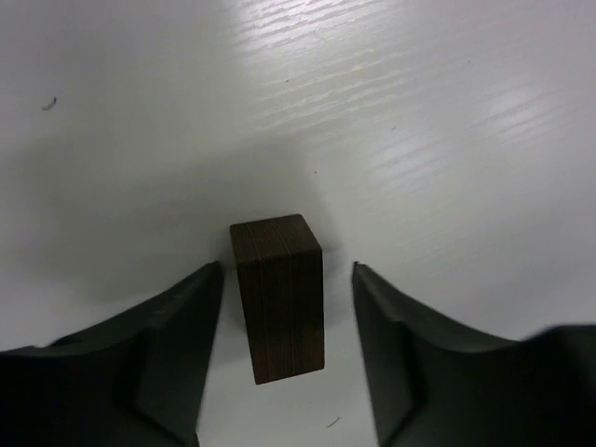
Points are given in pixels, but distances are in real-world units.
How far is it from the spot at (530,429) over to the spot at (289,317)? Approx. 9.9 cm.
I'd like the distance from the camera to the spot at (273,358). Approx. 13.9 cm.
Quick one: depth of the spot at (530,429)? Approx. 3.8 cm.
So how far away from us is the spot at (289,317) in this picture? Approx. 13.2 cm.
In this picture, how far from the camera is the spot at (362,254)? Approx. 16.7 cm.
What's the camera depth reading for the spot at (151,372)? Approx. 7.8 cm.
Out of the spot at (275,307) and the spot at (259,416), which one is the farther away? The spot at (259,416).
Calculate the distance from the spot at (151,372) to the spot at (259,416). Approx. 14.2 cm.
